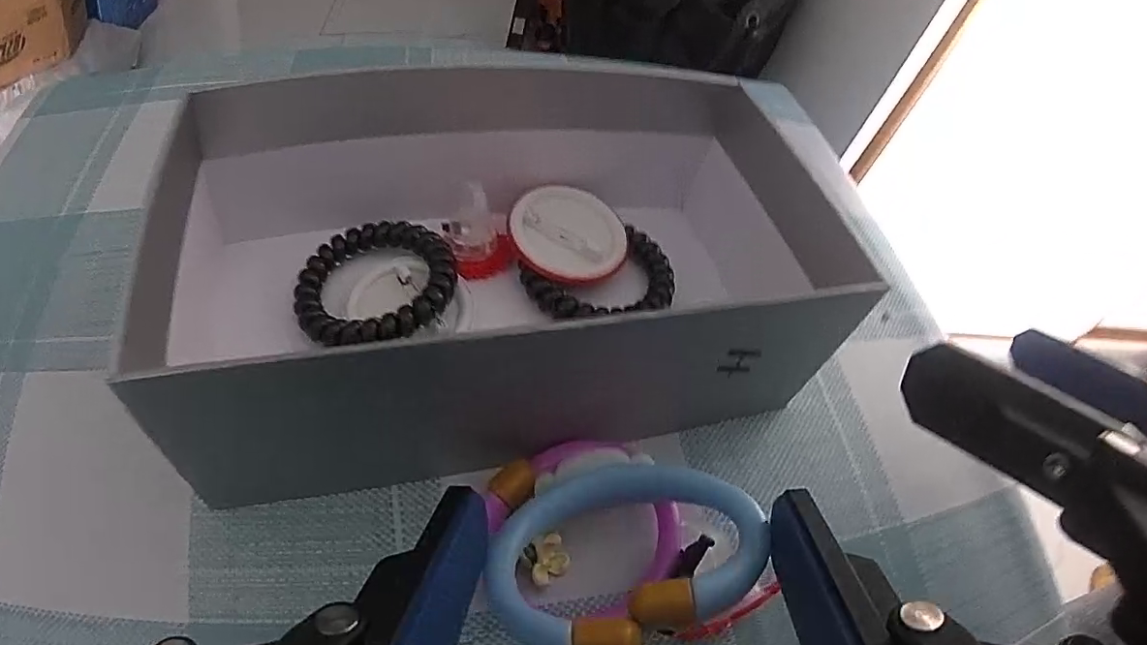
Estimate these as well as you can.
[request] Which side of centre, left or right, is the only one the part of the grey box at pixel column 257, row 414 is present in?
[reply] Left
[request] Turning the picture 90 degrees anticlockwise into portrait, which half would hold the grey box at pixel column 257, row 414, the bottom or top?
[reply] Bottom
